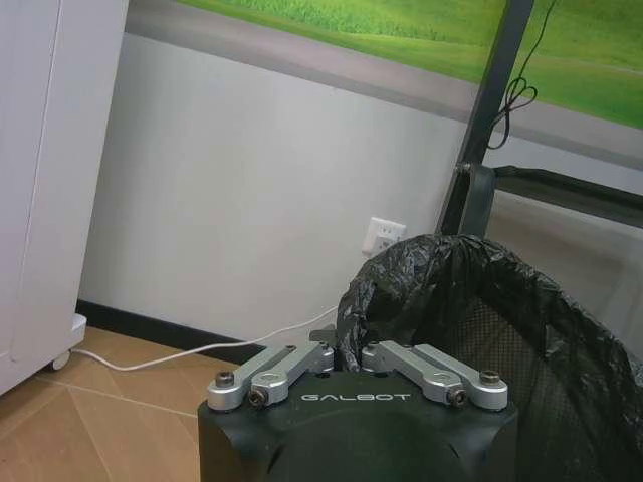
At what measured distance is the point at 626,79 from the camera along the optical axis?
860 millimetres

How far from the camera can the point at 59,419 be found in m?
0.65

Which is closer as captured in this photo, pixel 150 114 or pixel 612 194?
pixel 612 194

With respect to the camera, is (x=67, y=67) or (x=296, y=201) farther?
(x=296, y=201)

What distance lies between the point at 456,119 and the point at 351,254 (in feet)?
1.25

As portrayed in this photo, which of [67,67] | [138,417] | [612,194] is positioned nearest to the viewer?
[67,67]

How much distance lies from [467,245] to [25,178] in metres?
0.56

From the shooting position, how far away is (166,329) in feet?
3.12

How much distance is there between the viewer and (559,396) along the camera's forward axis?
27.8cm

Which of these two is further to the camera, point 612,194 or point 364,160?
point 364,160

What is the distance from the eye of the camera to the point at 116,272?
941 mm

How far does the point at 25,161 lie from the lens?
1.683ft

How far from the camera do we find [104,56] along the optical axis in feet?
2.05

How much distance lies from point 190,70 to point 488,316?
0.83 metres

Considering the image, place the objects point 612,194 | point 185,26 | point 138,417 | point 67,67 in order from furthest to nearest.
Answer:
point 185,26 → point 138,417 → point 612,194 → point 67,67

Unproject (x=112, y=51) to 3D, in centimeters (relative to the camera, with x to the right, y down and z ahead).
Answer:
(-34.0, -31.7, 63.8)

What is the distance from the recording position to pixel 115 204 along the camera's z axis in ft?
3.00

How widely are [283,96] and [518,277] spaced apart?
2.379ft

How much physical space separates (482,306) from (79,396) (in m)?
0.73

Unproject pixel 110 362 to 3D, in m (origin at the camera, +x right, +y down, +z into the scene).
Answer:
(-0.450, 0.244, 0.838)

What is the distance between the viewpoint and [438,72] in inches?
33.88

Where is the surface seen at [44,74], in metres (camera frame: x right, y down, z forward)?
(-0.357, -0.222, 0.507)

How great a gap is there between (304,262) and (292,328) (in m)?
0.17
